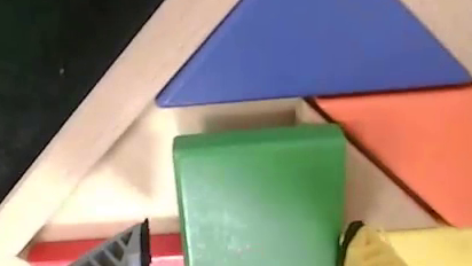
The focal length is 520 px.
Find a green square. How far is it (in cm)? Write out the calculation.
Pixel: (260, 193)
Edge pixels: (180, 212), (343, 198)
Apparent size = sqrt((343 - 180)**2 + (212 - 198)**2) = 164 px
Actual size ~ 3.6 cm
Distance = focal length * actual size / apparent size = 520 * 3.6 / 164 = 11.4 cm
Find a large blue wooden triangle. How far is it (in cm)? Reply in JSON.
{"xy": [319, 29], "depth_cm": 10.6}
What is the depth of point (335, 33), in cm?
10.7
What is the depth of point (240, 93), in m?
0.114
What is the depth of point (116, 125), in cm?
11.6
